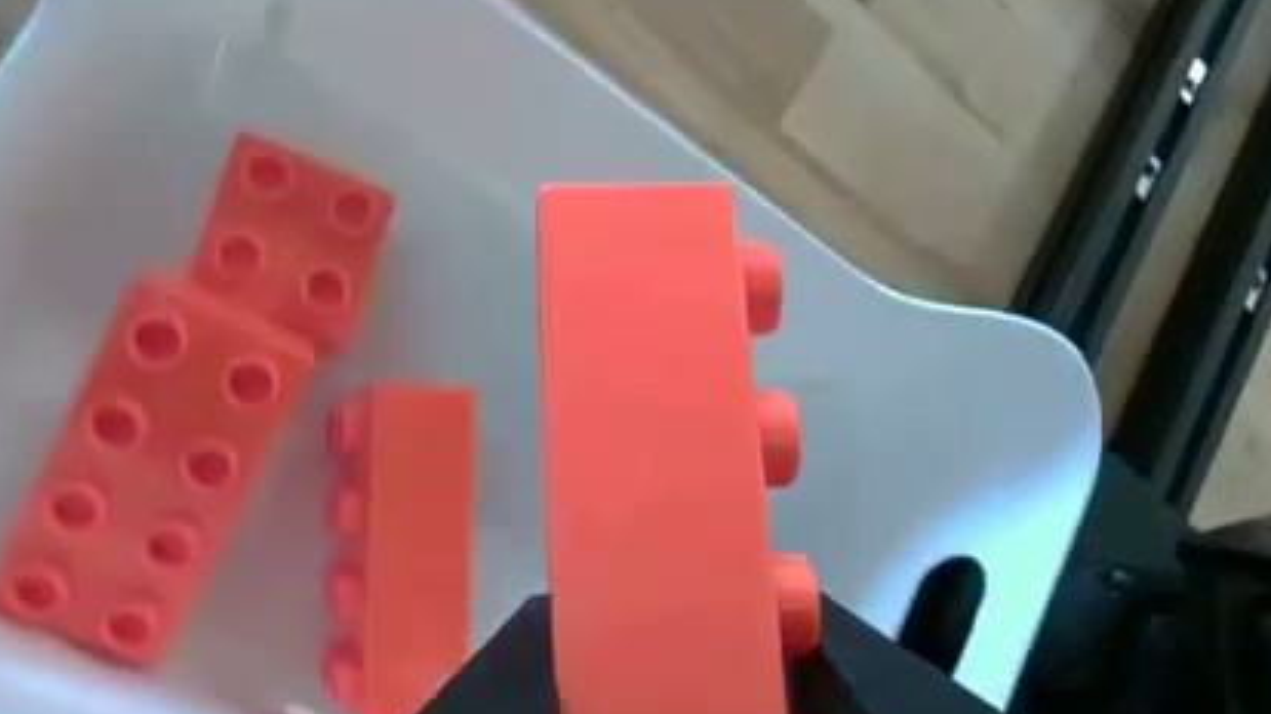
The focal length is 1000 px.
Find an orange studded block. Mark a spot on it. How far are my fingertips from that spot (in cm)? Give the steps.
Where the fingertips would meet: pixel (675, 640), depth ≈ 10.9 cm
Orange studded block: pixel (201, 370), depth ≈ 17.0 cm
Forward = object depth - fingertip depth = 17.0 - 10.9 = 6.1 cm
Right of the fingertips ≈ -7.5 cm
Down from the fingertips ≈ -3.5 cm
Straight-line distance = sqrt(forward^2 + right^2 + down^2) = sqrt(6.1^2 + (-7.5)^2 + (-3.5)^2) = 10.3 cm
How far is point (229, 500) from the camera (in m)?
0.173
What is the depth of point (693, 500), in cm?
8.8
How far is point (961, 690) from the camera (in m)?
0.081
